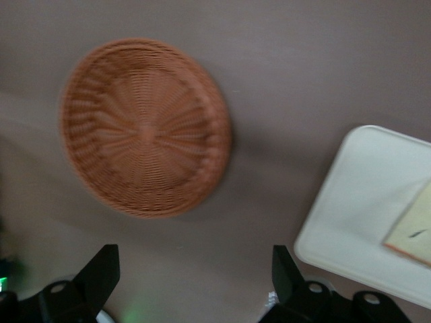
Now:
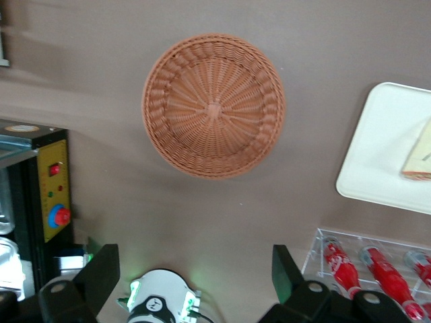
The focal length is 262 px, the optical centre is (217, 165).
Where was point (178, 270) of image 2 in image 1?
[109, 309]
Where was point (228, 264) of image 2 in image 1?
[163, 312]
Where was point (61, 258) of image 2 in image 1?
out of view
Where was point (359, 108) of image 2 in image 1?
[333, 153]
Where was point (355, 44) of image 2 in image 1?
[333, 70]
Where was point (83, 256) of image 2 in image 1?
out of view
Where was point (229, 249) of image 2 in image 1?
[165, 296]
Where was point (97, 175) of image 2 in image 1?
[24, 187]
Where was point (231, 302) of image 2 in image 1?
out of view
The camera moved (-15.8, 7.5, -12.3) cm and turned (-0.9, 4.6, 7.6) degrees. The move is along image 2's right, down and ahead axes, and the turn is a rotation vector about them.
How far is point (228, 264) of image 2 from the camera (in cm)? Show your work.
Same point in image 1: (163, 312)
Lens distortion: small
With the camera's turn undone = (163, 312) rotated by (0.9, -4.6, -7.6) degrees = (161, 316)
Parallax in x = 161 − 228 = -67 px
Pixels from centre = 161 − 217 = -56 px
Depth = (focal length × move right − pixels from centre × move ahead) ÷ parallax = (262 × (-15.8) − (-56) × (-12.3)) ÷ (-67) = (-4139.6 − 688.8) ÷ (-67) = -4828.4 ÷ (-67) = 72.1 cm
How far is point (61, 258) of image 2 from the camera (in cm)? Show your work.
Same point in image 1: out of view, so can't triangulate
Estimated depth ≈ 67.4 cm
